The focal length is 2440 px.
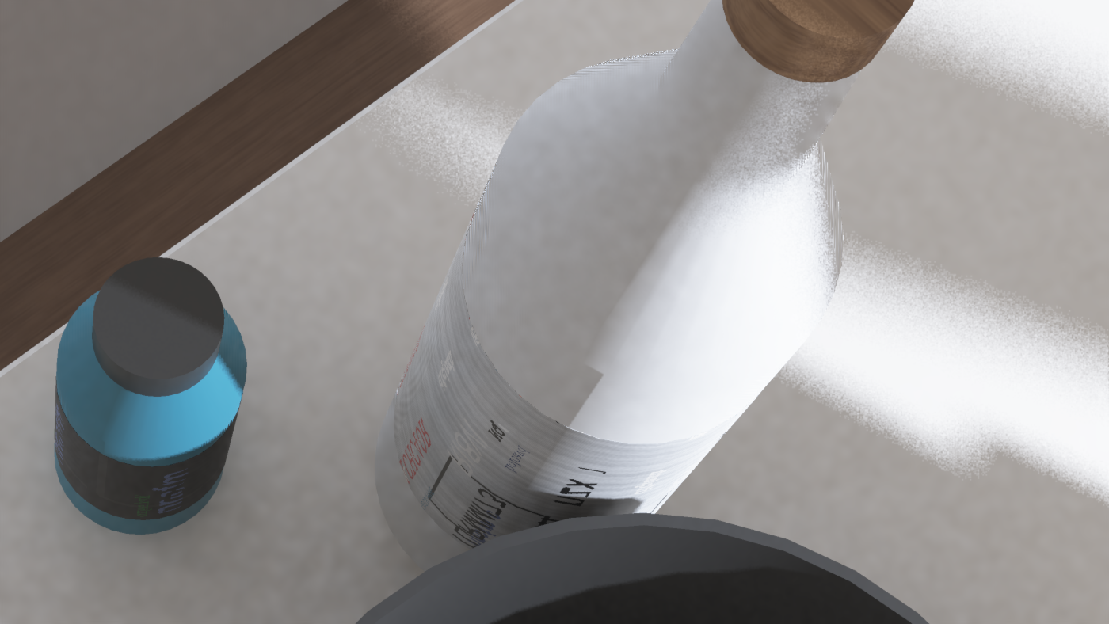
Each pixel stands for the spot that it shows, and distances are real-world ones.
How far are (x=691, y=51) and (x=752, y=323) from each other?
7.2 cm

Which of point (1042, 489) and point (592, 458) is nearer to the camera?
point (592, 458)

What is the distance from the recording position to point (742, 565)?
0.581m

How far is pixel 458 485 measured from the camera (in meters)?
0.597

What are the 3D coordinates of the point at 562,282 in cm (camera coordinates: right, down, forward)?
(0.2, -0.6, 48.6)

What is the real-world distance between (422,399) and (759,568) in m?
0.091

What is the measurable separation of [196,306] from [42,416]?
0.113 metres

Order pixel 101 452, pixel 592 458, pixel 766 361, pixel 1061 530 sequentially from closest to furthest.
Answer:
pixel 766 361, pixel 592 458, pixel 101 452, pixel 1061 530

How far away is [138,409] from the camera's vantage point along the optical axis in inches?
22.60

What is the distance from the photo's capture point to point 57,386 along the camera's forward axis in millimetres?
595

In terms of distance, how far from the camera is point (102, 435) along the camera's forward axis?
58.3cm

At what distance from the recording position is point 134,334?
56.0cm

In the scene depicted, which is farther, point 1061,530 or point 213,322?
point 1061,530

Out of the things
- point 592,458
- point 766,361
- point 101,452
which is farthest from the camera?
point 101,452

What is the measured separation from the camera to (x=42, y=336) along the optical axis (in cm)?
137.8

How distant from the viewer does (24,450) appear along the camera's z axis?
0.655 meters

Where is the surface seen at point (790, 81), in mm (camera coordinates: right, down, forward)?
(40, -39, 417)

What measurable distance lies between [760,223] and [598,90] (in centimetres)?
4.5

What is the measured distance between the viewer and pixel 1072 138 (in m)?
0.754

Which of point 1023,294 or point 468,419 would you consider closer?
point 468,419

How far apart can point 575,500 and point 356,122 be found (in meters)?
0.180

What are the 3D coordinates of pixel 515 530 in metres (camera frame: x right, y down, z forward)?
(-0.010, 0.054, 0.602)

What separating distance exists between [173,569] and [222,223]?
10.1 centimetres
